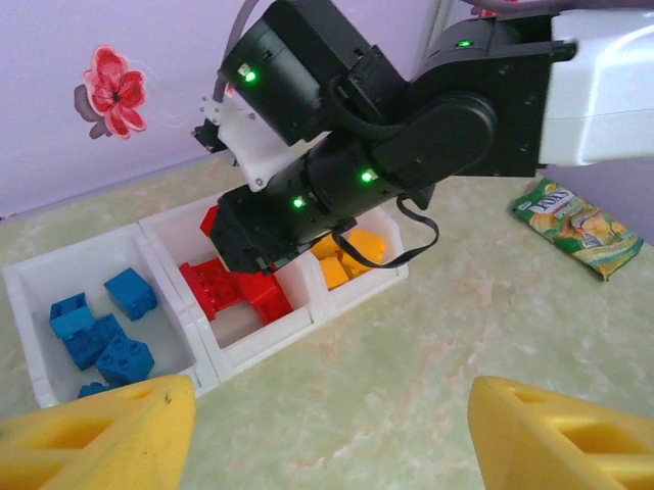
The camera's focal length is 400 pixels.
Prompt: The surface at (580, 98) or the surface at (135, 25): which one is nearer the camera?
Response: The surface at (580, 98) is nearer the lens.

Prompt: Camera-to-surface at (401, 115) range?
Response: Looks like 19.6 cm.

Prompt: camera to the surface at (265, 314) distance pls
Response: 41.9 cm or so.

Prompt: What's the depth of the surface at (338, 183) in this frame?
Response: It's roughly 24.1 cm from the lens.

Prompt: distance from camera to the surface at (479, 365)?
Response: Roughly 43.7 cm.

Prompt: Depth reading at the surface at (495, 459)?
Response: Depth: 8.0 cm.

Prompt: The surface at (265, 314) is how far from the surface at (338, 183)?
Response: I get 22.1 cm.

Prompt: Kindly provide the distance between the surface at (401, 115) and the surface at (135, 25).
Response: About 43.1 cm apart.

